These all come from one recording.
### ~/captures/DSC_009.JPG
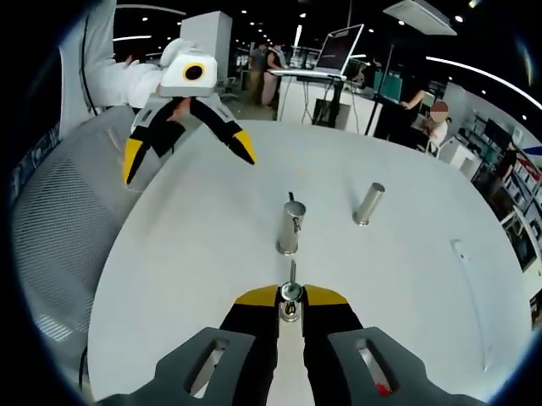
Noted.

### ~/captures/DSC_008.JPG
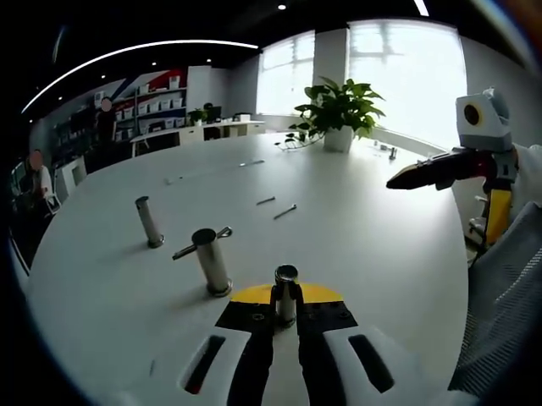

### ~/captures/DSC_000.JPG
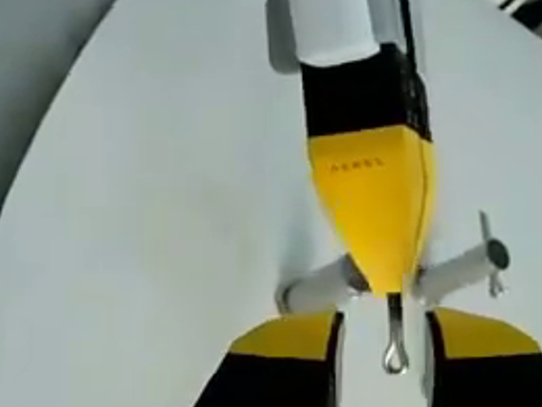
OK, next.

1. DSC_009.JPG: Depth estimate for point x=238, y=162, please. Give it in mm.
321
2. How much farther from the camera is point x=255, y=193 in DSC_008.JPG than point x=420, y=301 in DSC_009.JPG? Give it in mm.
184
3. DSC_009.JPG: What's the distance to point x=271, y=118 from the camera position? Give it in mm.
2765
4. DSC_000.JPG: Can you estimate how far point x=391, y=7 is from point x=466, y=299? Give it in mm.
235
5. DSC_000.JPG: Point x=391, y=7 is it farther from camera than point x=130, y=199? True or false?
false
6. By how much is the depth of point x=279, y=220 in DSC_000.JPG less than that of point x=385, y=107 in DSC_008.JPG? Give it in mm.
1604
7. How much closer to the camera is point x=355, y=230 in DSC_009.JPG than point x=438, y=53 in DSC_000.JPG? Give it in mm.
162
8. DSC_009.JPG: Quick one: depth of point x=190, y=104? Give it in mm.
205
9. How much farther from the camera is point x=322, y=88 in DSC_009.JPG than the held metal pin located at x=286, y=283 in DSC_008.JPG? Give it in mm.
1475
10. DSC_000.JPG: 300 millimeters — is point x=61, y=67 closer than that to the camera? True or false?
true
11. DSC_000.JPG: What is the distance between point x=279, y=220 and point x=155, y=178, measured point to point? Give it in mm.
73
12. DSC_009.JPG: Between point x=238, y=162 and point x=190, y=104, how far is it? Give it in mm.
144
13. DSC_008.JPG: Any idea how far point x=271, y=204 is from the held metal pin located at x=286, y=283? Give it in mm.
207
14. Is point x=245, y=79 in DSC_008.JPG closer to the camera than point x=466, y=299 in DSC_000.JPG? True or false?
false
